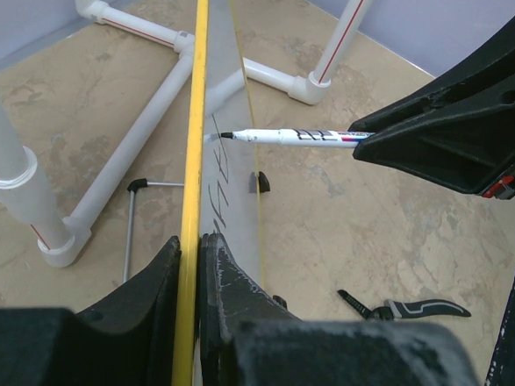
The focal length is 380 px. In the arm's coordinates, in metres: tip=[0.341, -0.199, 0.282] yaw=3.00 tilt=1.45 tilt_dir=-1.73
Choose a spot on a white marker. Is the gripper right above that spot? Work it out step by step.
White marker: pixel (296, 136)
Going straight down, the gripper lands at: (197, 240)
Offset right in the image: about 0.058 m
Offset up in the image: about 0.081 m
Image right, in the arm's axes = (cos(yaw), sin(yaw)) = (cos(3.00), sin(3.00)) = (-0.990, 0.141)
Image up, in the arm's axes = (-sin(yaw), cos(yaw)) = (-0.141, -0.990)
Move = offset right * image right + offset up * image up = 0.058 * (-0.990, 0.141) + 0.081 * (-0.141, -0.990) = (-0.069, -0.072) m
Goal = tip + move = (0.341, -0.199) + (-0.069, -0.072) = (0.272, -0.271) m
Distance to move = sqrt((-0.069)^2 + (-0.072)^2) = 0.100 m
Lined up (within 0.02 m)? 0.100 >= 0.02, so no
